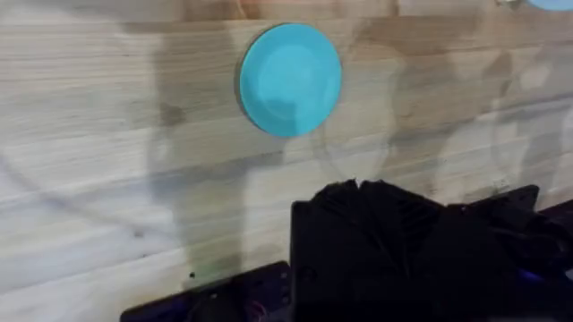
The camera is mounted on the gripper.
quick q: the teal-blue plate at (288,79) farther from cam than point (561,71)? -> no
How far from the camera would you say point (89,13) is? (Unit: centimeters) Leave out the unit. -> 26.4
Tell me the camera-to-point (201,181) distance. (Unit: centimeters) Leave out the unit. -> 34.6
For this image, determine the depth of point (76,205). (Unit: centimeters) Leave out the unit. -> 30.5
